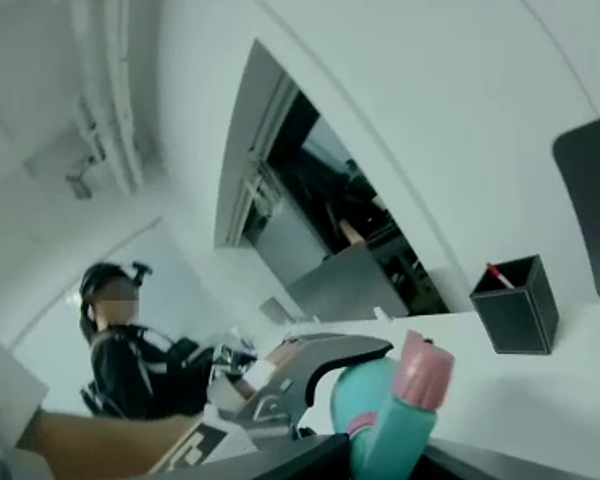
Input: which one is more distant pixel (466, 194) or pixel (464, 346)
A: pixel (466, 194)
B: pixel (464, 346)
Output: A
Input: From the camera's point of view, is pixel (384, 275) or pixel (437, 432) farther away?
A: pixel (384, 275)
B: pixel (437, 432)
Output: A
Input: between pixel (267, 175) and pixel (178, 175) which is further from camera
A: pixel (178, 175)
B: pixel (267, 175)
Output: A
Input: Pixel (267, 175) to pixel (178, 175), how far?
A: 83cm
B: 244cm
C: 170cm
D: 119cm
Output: D
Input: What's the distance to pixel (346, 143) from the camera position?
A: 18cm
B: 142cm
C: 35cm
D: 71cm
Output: D
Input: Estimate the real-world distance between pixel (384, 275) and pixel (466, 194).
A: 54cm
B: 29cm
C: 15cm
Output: B
